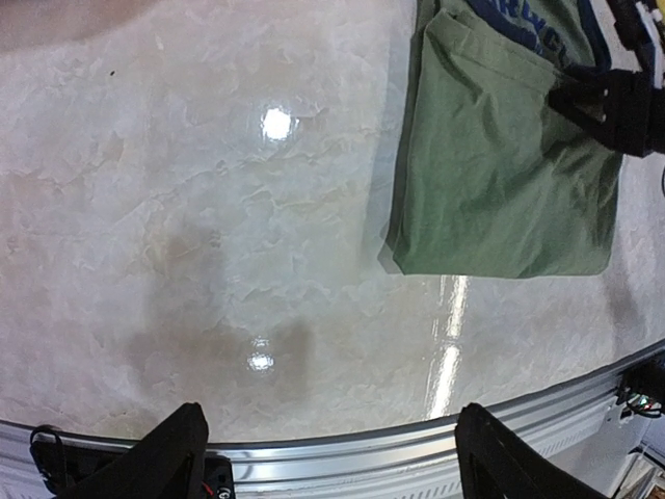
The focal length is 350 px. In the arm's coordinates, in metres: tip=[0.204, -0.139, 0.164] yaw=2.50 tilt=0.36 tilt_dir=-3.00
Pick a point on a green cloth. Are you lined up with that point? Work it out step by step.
Green cloth: pixel (506, 189)
Going straight down, the gripper lands at: (270, 278)
Offset right in the image ≈ 0.184 m
Offset up in the image ≈ 0.066 m
Image right, in the arm's axes = (cos(yaw), sin(yaw)) = (cos(2.50), sin(2.50)) = (-0.801, 0.598)
Image up, in the arm's axes = (-sin(yaw), cos(yaw)) = (-0.598, -0.801)
Move = offset right × image right + offset up × image up = 0.184 × (-0.801, 0.598) + 0.066 × (-0.598, -0.801) = (-0.187, 0.057) m
New position = tip + move = (0.204, -0.139) + (-0.187, 0.057) = (0.017, -0.082) m
Length of the move = √((-0.187)² + 0.057²) = 0.195 m
Lined up (within 0.02 m)? 0.195 ≥ 0.02, so no
